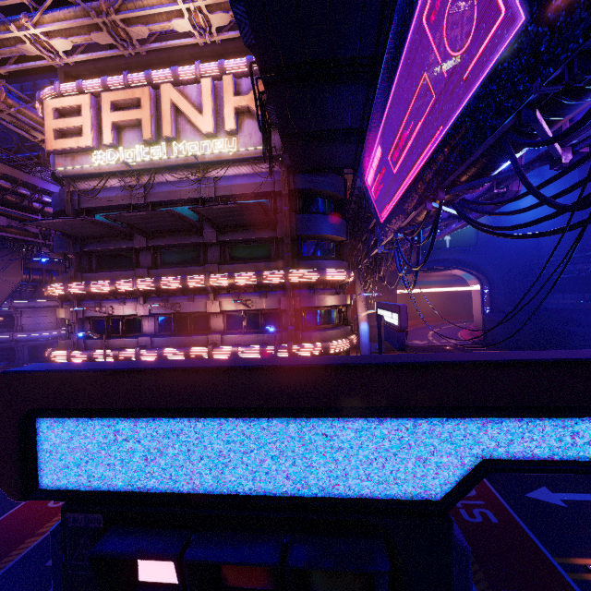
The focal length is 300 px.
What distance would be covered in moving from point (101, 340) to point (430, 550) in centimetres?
2397

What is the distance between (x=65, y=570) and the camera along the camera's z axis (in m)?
1.97

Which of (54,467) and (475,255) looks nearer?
(54,467)

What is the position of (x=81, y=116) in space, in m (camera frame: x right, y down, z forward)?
(-13.79, -11.53, 19.06)

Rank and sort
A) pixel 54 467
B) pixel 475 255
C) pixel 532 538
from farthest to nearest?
pixel 475 255
pixel 532 538
pixel 54 467

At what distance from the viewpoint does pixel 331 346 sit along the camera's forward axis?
62.0 ft

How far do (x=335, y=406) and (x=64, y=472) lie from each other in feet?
6.31

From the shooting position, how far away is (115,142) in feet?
62.6

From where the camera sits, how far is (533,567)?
8.28 m

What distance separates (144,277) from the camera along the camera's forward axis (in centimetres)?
2025

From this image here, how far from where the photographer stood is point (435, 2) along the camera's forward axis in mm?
6012

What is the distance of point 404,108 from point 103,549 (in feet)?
36.4

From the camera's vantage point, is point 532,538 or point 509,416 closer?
point 509,416

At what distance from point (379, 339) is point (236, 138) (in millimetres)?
14917

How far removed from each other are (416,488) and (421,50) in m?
9.07

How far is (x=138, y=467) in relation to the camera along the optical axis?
6.45 ft

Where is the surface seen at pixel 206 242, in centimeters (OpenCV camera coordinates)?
(-597, -356, 1980)

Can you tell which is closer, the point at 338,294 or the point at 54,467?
the point at 54,467

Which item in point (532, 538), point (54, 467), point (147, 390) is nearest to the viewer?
point (147, 390)

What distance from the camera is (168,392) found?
1.89 metres

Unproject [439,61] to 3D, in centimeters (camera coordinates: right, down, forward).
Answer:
(320, -521, 658)

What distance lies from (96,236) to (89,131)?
21.8 feet

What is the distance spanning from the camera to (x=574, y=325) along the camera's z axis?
32.3 metres
